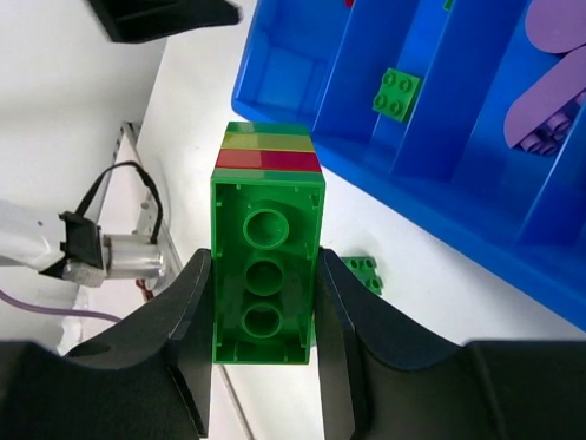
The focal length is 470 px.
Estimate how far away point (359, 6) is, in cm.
31.0
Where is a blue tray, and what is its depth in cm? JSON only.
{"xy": [514, 209], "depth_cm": 26.5}
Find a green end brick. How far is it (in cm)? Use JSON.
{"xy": [264, 210], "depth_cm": 12.7}
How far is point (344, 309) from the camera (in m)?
0.093
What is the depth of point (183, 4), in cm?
28.8
